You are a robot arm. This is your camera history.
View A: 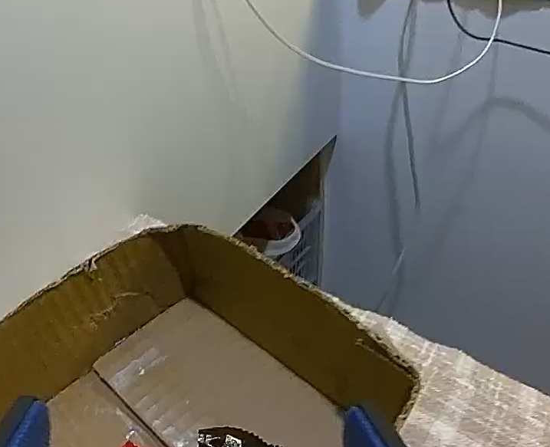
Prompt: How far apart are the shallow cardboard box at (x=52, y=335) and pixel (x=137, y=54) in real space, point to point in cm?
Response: 22.4 cm.

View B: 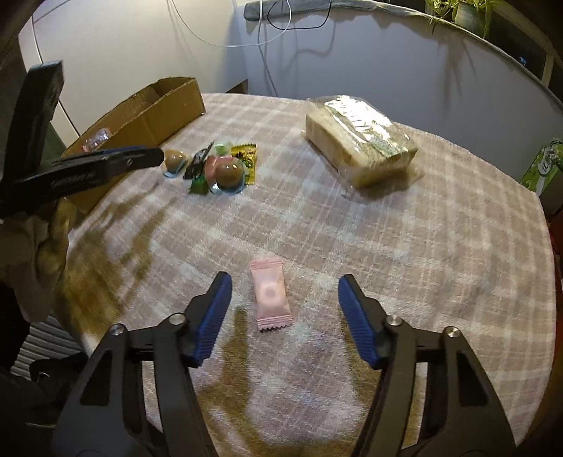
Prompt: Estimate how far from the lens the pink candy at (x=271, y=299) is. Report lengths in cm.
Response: 13.5 cm.

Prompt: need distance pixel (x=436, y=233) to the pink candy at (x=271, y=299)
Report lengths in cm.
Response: 14.8 cm.

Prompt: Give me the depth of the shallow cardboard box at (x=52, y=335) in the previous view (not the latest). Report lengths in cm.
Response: 22.9 cm.

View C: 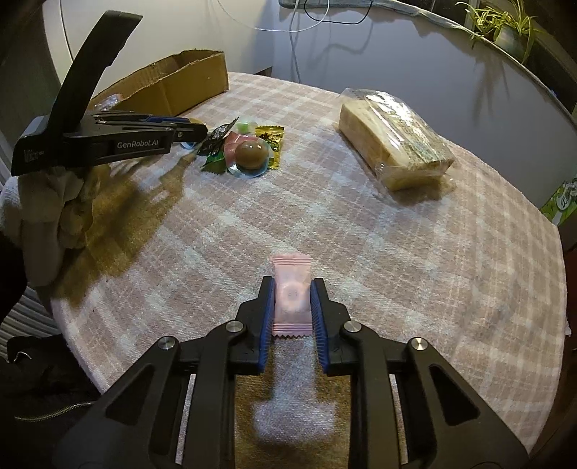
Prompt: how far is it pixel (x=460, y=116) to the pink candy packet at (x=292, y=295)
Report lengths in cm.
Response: 70.4 cm.

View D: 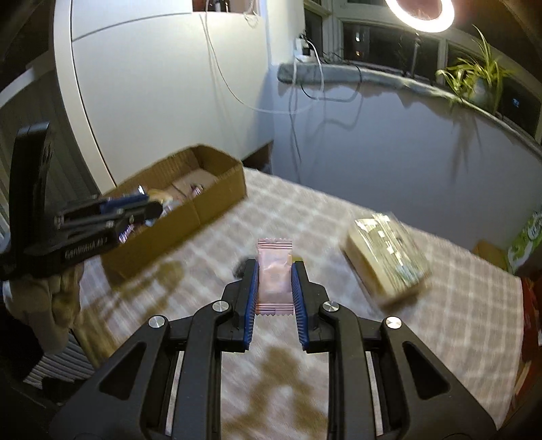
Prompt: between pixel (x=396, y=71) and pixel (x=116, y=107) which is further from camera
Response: Pixel (x=396, y=71).

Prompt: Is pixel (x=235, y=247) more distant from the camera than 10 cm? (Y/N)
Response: Y.

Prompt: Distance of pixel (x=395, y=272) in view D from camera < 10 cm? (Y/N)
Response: N.

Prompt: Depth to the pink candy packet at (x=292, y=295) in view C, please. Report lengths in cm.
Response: 11.8 cm.

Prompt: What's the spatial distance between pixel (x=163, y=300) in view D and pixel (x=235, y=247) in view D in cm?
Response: 12.3 cm.

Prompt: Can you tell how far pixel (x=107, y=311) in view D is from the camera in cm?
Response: 19.9 cm.

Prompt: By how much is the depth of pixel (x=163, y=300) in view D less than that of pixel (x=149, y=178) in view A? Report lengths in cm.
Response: 17.6 cm.

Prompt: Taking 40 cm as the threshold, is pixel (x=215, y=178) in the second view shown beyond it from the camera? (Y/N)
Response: N.

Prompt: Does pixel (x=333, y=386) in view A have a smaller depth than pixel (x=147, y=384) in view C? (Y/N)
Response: N.

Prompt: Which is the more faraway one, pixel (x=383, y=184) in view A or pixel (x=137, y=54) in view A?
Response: Pixel (x=383, y=184) in view A.

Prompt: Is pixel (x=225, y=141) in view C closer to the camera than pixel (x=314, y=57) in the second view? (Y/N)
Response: Y.

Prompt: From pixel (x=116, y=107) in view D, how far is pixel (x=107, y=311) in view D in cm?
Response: 38.2 cm.

